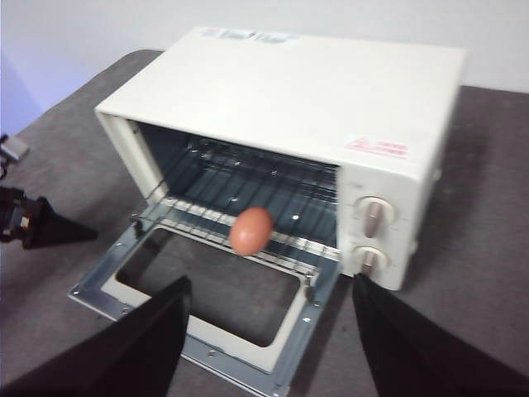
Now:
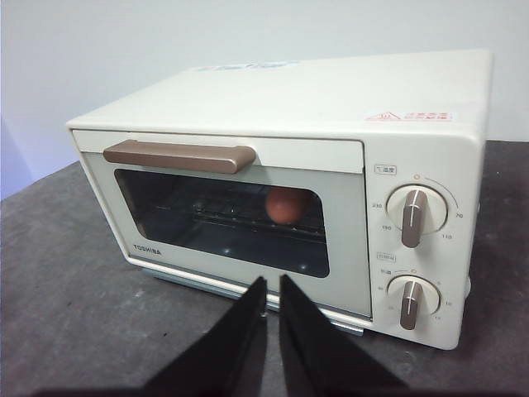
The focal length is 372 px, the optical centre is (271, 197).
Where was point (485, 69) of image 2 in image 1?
[449, 83]
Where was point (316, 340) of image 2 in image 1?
on the gripper
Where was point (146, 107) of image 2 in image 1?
[162, 94]
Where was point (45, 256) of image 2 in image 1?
[76, 196]
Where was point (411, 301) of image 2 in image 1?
[367, 266]
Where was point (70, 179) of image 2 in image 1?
[78, 112]
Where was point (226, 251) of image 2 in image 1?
[232, 200]
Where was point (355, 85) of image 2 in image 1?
[342, 91]
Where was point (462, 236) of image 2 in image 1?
[405, 230]
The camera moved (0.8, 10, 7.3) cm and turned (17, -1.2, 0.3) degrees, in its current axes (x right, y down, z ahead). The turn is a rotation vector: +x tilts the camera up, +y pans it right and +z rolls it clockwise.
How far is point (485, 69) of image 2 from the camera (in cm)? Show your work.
In image 1: (449, 83)
Lens distortion: small
Without the rotation = (449, 83) rotated by (-17, 1.2, -0.3) degrees = (450, 195)
Parallax in y = 195 − 69 = 126 px
Pixels from centre = 195 − 197 = -2 px
Depth = (focal length × move down − pixels from centre × move ahead) ÷ parallax = (372 × 10 − (-2) × 7.3) ÷ 126 = (3720 − (-14.6)) ÷ 126 = 3734.6 ÷ 126 = 29.6 cm
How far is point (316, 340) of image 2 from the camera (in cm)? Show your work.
In image 1: it moves with the camera, so can't triangulate
Depth by eye ≈ 8.1 cm
